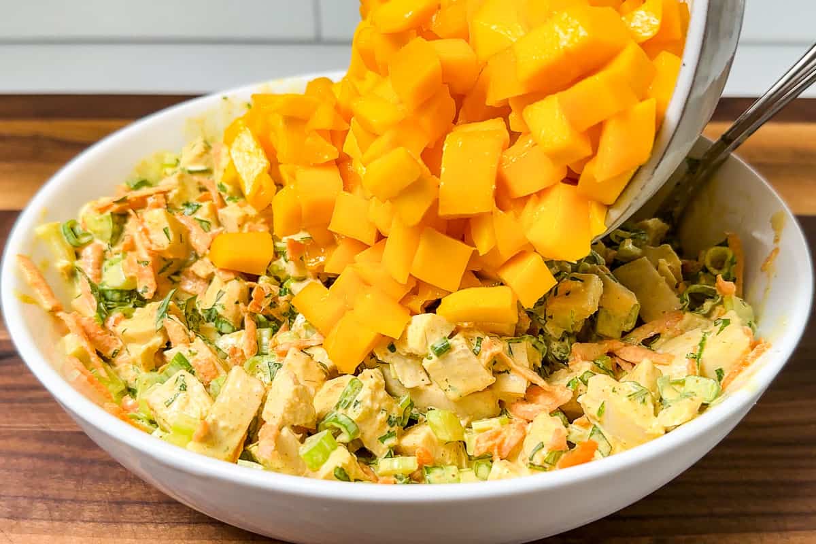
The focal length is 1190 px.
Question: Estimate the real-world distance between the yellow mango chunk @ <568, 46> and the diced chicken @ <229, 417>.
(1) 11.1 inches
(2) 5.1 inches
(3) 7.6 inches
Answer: 2

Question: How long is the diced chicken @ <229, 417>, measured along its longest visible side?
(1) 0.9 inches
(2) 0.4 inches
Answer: 1

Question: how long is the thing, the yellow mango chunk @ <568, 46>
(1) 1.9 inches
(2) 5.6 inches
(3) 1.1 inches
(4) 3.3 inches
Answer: 3

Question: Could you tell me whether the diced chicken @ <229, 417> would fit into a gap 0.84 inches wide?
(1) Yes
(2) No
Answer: 1

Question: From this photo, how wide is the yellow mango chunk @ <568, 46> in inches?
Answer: 0.7 inches

